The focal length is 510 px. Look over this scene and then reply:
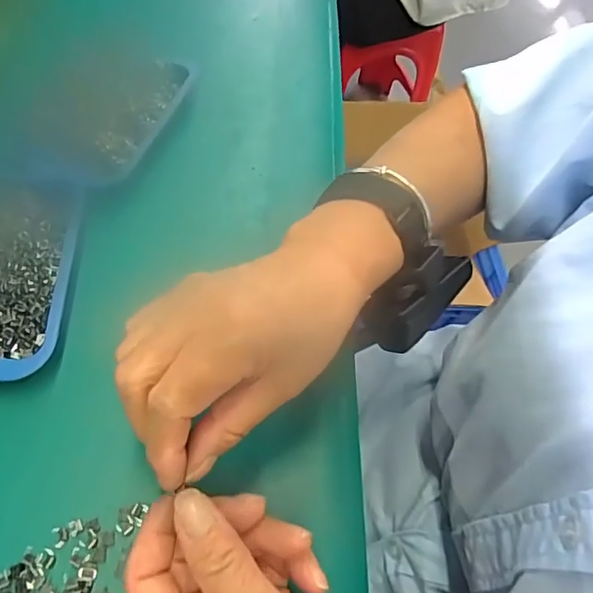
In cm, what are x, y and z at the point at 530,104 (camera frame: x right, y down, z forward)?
(12.3, -10.5, 28.9)

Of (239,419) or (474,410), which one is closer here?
(239,419)

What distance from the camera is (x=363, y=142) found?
3.677ft

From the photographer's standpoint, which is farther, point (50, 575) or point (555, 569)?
point (50, 575)

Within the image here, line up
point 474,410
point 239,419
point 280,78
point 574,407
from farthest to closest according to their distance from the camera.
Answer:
point 280,78
point 474,410
point 574,407
point 239,419

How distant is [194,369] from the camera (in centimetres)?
19.9

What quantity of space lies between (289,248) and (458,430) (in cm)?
15.0

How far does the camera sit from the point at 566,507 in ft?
0.78

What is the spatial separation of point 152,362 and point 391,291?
5.60 inches

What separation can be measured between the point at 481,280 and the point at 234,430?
94.3 centimetres

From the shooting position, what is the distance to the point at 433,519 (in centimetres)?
36.8

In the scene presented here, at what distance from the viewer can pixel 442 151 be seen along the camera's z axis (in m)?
0.32

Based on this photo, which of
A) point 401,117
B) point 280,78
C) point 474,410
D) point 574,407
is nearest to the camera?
point 574,407

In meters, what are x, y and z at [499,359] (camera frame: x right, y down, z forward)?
(0.100, 0.030, 0.287)

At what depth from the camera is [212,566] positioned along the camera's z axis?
202mm

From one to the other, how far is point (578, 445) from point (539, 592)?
59 millimetres

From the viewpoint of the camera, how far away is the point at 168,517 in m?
0.22

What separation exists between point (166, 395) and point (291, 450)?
0.419 ft

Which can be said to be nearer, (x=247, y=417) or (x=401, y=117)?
(x=247, y=417)

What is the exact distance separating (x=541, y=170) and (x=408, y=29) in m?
1.08

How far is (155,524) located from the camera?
0.725 feet

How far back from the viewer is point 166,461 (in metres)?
0.21

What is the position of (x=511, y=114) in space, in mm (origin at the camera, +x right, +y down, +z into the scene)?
(115, -102, 294)
